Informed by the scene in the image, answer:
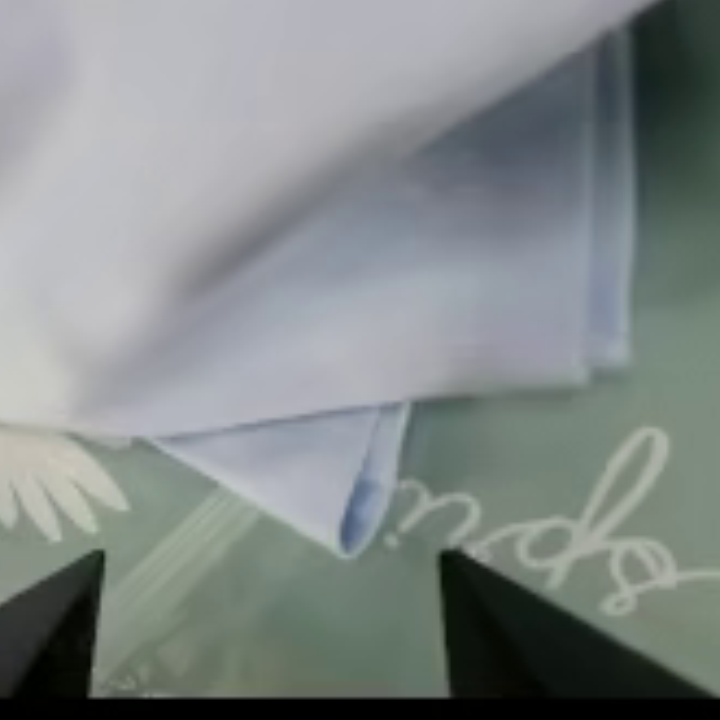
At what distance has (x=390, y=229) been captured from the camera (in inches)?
7.78

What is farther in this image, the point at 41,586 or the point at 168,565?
the point at 168,565

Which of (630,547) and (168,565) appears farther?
(168,565)

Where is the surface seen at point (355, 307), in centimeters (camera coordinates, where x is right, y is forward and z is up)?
(-0.1, 21.2, 1.1)

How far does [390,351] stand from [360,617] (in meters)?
0.086

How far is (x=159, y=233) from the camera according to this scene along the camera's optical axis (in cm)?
21.6

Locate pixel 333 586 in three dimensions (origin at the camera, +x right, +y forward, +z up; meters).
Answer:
(-0.007, 0.263, -0.060)

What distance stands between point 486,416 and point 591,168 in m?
0.060

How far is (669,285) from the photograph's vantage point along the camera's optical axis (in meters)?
0.178

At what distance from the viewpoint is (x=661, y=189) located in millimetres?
171

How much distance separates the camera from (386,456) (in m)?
0.226

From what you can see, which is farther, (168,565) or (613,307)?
(168,565)

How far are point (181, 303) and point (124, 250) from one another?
0.057ft

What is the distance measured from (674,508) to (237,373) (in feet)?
0.331

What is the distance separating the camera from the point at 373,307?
8.25 inches

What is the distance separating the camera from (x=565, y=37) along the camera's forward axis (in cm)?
16.3

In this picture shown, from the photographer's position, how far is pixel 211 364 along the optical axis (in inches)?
9.39

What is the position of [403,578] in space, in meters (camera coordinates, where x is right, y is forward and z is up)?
(0.011, 0.249, -0.054)

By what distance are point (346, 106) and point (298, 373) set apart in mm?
69

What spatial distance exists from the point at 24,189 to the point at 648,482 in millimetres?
153

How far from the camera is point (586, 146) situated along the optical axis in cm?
17.2
